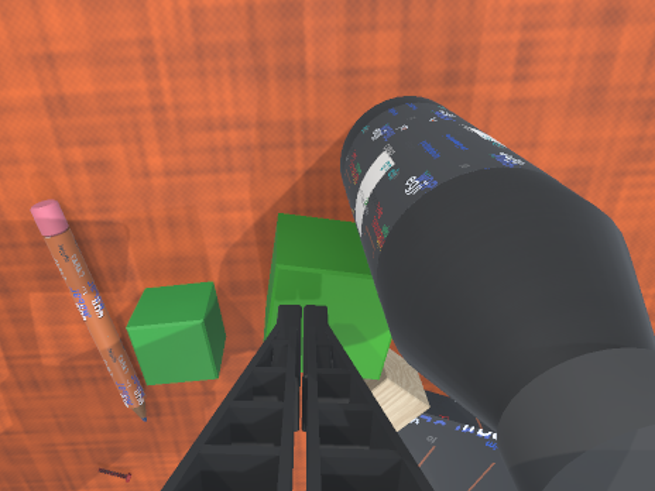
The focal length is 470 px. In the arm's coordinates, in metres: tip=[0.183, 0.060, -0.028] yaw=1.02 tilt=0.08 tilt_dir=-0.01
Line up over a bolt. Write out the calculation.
Bolt: at (116, 474)
Spot straight below the gripper: (301, 311)
Gap right in the picture ~ -0.110 m
Gap up in the picture ~ -0.154 m
Picture right, in the arm's axes = (cos(yaw), sin(yaw)) = (cos(1.02), sin(1.02)) = (0.523, 0.852)
Picture up, in the arm's axes = (-sin(yaw), cos(yaw)) = (-0.852, 0.523)
Move = gap right * picture right + gap up * picture up = -0.110 * (0.523, 0.852) + (-0.154) * (-0.852, 0.523) = (0.074, -0.174) m
Target = tip + move = (0.183, 0.060) + (0.074, -0.174) = (0.257, -0.114) m
Distance to move = sqrt(0.074**2 + (-0.174)**2) = 0.189 m
Lined up before moving (within 0.02 m)? 0.189 >= 0.02, so no
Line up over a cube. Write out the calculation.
Cube: at (178, 333)
Spot straight below the gripper: (301, 311)
Gap right in the picture ~ -0.051 m
Gap up in the picture ~ -0.023 m
Picture right, in the arm's axes = (cos(yaw), sin(yaw)) = (cos(1.02), sin(1.02)) = (0.523, 0.852)
Picture up, in the arm's axes = (-sin(yaw), cos(yaw)) = (-0.852, 0.523)
Move = gap right * picture right + gap up * picture up = -0.051 * (0.523, 0.852) + (-0.023) * (-0.852, 0.523) = (-0.007, -0.055) m
Target = tip + move = (0.183, 0.060) + (-0.007, -0.055) = (0.176, 0.005) m
Distance to move = sqrt((-0.007)**2 + (-0.055)**2) = 0.055 m
Lined up before moving (within 0.02 m)? 0.055 >= 0.02, so no
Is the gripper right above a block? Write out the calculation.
Block: at (329, 280)
Spot straight below the gripper: (301, 311)
Gap right in the picture ~ 0.010 m
Gap up in the picture ~ 0.013 m
Picture right, in the arm's axes = (cos(yaw), sin(yaw)) = (cos(1.02), sin(1.02)) = (0.523, 0.852)
Picture up, in the arm's axes = (-sin(yaw), cos(yaw)) = (-0.852, 0.523)
Move = gap right * picture right + gap up * picture up = 0.010 * (0.523, 0.852) + 0.013 * (-0.852, 0.523) = (-0.006, 0.015) m
Target = tip + move = (0.183, 0.060) + (-0.006, 0.015) = (0.177, 0.075) m
Distance to move = sqrt((-0.006)**2 + 0.015**2) = 0.016 m
Lined up (within 0.02 m)? 0.016 < 0.02, so yes
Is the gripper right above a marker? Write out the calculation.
Marker: at (89, 302)
Spot straight below the gripper: (301, 311)
Gap right in the picture ~ -0.095 m
Gap up in the picture ~ -0.022 m
Picture right, in the arm's axes = (cos(yaw), sin(yaw)) = (cos(1.02), sin(1.02)) = (0.523, 0.852)
Picture up, in the arm's axes = (-sin(yaw), cos(yaw)) = (-0.852, 0.523)
Move = gap right * picture right + gap up * picture up = -0.095 * (0.523, 0.852) + (-0.022) * (-0.852, 0.523) = (-0.031, -0.092) m
Target = tip + move = (0.183, 0.060) + (-0.031, -0.092) = (0.152, -0.032) m
Distance to move = sqrt((-0.031)**2 + (-0.092)**2) = 0.097 m
Lined up (within 0.02 m)? 0.097 >= 0.02, so no
